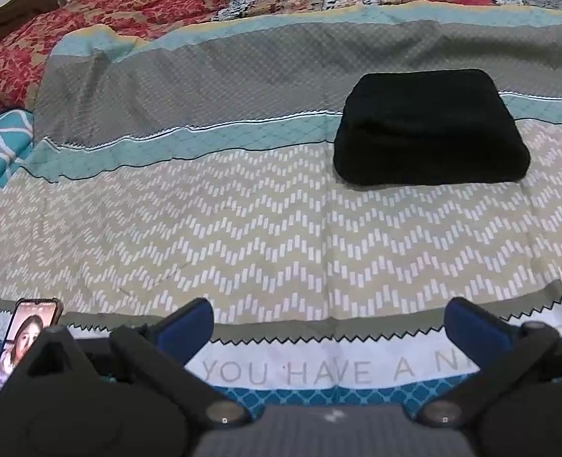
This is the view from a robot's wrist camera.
> Which one is less deep in the scene, the spot at x=463, y=198 or the spot at x=52, y=171?
(A) the spot at x=463, y=198
(B) the spot at x=52, y=171
A
> From the camera, how far is the spot at x=133, y=84?
(A) 65.3 cm
(B) 41.0 cm
A
> Taking the spot at x=158, y=232 as the closer one, how much farther is the spot at x=91, y=27?
(A) 54.5 cm
(B) 30.6 cm
B
> Please report the distance between the lens and the spot at x=95, y=256.
(A) 24.6 cm
(B) 39.3 cm
B
> How much distance separates the camera from the spot at x=335, y=311?
(A) 19.7 cm
(B) 28.2 cm
B
> Estimate the real-world distance between the spot at x=463, y=198 and the spot at x=95, y=256.
(A) 88.9 cm
(B) 41.2 cm
(C) 19.1 cm
B
